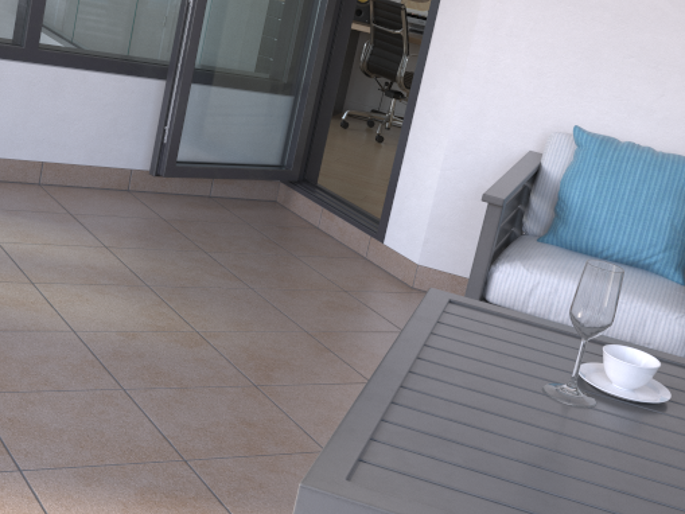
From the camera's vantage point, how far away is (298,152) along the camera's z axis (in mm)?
5405

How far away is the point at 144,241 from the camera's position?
4.52 metres

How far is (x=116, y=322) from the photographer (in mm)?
3641

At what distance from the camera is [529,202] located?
426 centimetres

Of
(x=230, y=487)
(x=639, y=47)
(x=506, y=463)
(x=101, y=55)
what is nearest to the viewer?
(x=506, y=463)

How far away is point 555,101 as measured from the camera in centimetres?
443

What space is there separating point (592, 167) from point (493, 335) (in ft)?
4.79

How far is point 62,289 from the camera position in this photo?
3812 mm

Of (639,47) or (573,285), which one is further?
(639,47)

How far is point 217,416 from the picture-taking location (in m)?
3.14

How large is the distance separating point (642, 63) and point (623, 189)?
614mm

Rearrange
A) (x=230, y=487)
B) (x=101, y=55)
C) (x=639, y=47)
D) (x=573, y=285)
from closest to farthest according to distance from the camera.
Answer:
(x=230, y=487)
(x=573, y=285)
(x=639, y=47)
(x=101, y=55)

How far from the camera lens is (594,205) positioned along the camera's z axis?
4.00 m

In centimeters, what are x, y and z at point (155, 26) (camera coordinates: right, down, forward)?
(-80, -99, 508)

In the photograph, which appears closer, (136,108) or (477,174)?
(477,174)

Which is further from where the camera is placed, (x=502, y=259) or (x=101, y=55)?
(x=101, y=55)

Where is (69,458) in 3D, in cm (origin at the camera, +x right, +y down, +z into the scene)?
(-62, 46, 275)

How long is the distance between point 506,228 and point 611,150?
0.45 metres

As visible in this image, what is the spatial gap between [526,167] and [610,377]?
1700mm

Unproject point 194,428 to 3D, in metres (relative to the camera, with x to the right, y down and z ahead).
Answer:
(-0.37, 0.43, 3.04)

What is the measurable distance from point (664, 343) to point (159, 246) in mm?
1895

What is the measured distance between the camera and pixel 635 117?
4.37 meters

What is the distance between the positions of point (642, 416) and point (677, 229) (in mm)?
1637
